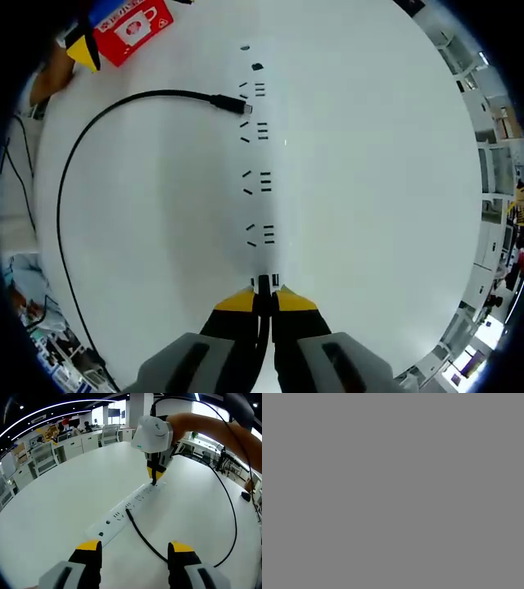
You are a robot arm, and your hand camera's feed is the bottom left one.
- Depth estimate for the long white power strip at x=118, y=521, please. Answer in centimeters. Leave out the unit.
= 22.8
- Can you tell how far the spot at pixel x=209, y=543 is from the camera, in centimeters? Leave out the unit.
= 16.5
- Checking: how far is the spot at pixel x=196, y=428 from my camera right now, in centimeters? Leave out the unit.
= 16.9
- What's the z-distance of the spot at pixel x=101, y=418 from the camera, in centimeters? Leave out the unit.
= 429.0
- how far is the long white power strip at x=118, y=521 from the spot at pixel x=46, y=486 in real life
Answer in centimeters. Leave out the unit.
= 38.8
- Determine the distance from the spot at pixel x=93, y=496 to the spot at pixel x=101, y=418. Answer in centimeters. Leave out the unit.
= 588.9
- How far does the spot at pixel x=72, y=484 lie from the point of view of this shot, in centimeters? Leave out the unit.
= 34.4
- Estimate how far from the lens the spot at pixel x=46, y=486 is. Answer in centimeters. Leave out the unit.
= 34.0
